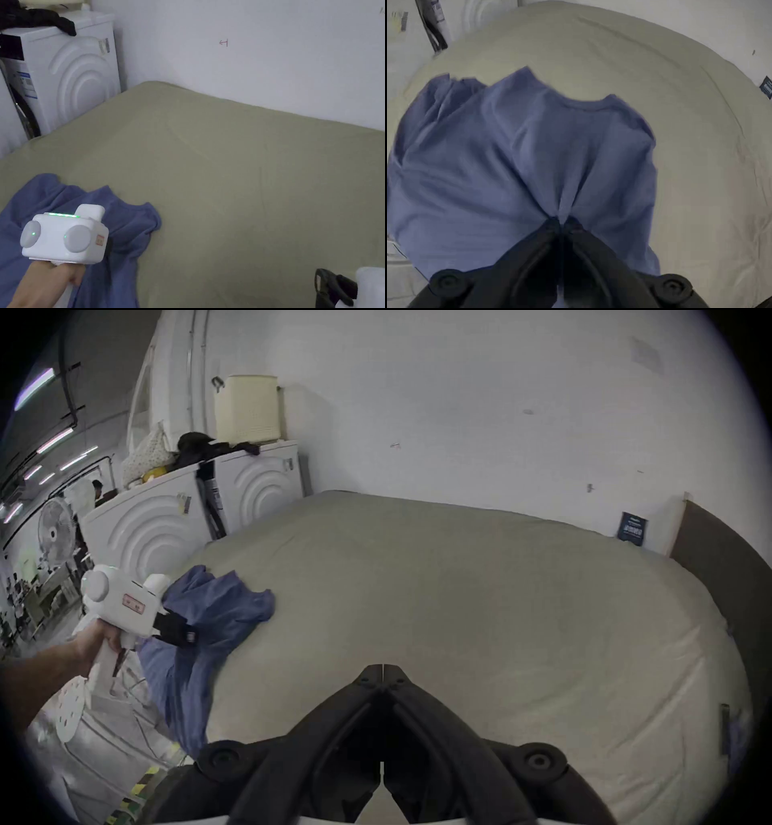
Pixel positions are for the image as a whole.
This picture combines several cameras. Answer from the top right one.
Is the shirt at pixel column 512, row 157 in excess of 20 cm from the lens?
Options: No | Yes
No
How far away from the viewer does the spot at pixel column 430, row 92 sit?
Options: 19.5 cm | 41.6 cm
19.5 cm
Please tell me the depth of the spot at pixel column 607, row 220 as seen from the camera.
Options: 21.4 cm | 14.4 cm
14.4 cm
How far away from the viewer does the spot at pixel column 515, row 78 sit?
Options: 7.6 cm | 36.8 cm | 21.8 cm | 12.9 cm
21.8 cm
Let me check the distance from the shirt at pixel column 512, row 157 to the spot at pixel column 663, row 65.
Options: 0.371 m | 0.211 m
0.371 m
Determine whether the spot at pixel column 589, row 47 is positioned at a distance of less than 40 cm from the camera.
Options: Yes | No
Yes
